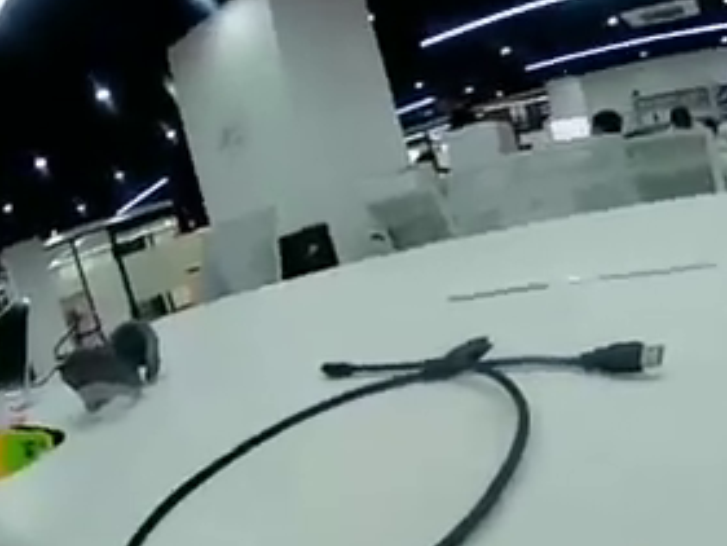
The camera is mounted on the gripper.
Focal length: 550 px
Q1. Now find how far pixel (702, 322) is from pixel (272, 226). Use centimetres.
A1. around 152.9 centimetres

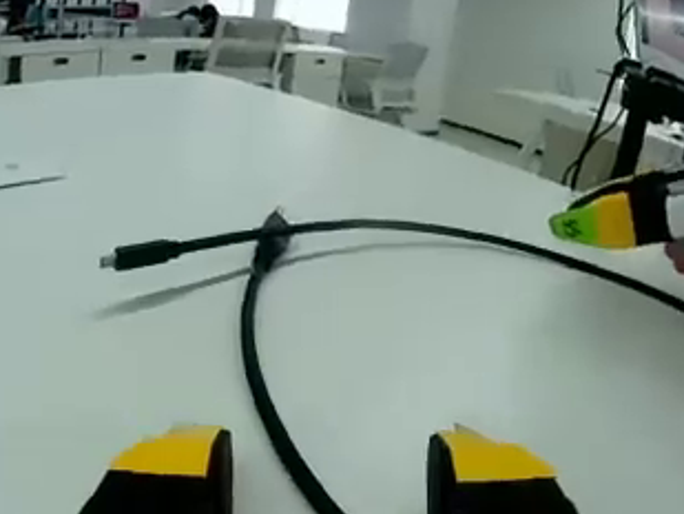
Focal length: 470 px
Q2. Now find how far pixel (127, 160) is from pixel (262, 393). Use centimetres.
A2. around 29.4 centimetres

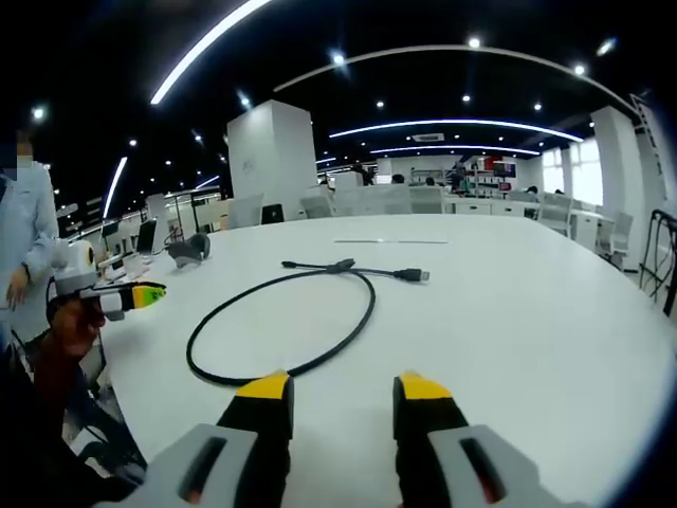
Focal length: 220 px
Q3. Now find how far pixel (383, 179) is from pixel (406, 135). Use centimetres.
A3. around 145.3 centimetres

